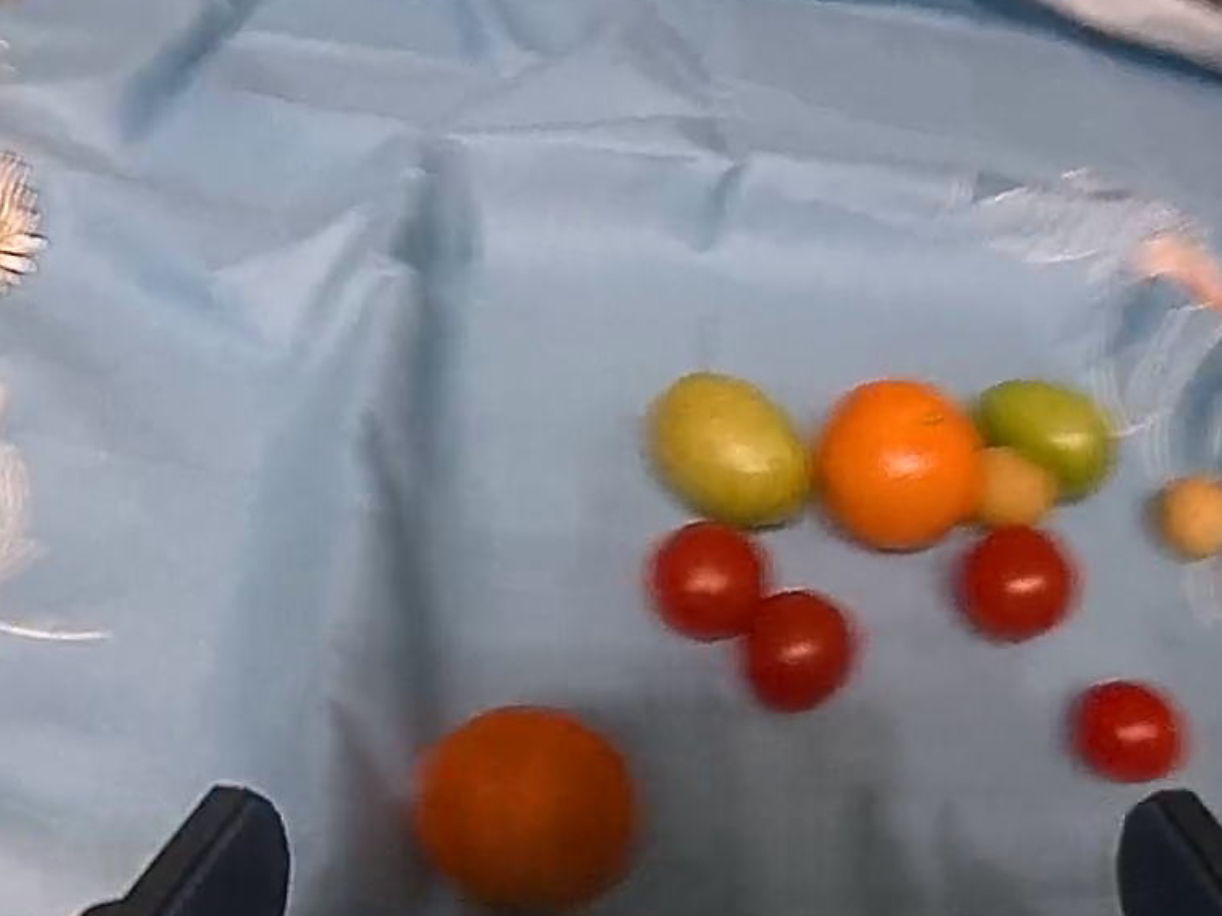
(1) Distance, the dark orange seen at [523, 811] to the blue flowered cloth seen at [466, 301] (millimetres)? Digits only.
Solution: 183
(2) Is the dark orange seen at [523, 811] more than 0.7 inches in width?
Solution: Yes.
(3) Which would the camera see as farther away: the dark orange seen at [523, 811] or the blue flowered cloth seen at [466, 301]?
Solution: blue flowered cloth
